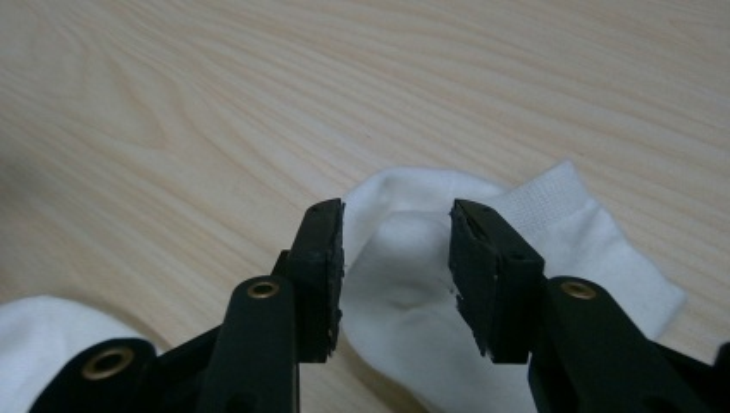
Query: Compute the depth of pixel [610, 312] in camera coordinates. A rough figure will do.
Result: 6cm
Query: Which is the more distant of pixel [729, 200] and pixel [527, 250]?
Result: pixel [729, 200]
Query: What is the distance between the camera and pixel [674, 179]? A rough figure will do.
Result: 15cm
Query: Tell me the distance between the camera and pixel [408, 102]. A rough figure will do.
Result: 17cm
Query: what is distance between pixel [450, 372] and pixel [729, 200]
A rough figure will do.
Result: 13cm
Query: Give me the range from the camera to pixel [450, 372]. A rough figure will do.
Result: 11cm
Query: What depth would a depth sensor at the camera report for pixel [644, 258]? A rough figure will do.
Result: 12cm
